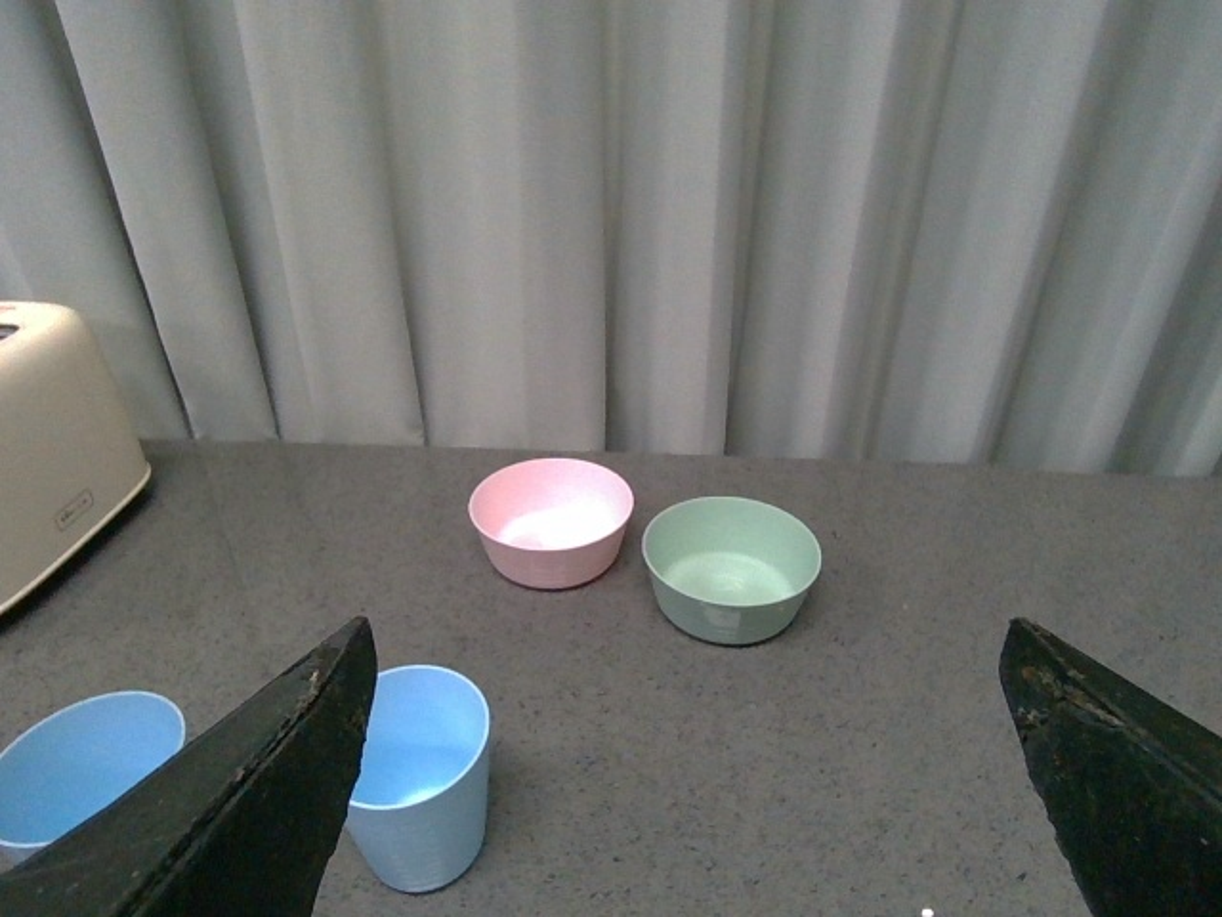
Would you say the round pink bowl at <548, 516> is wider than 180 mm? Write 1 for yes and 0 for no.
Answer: 0
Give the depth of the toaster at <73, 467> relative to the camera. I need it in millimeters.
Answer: 559
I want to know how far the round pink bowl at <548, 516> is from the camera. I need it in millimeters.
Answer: 612
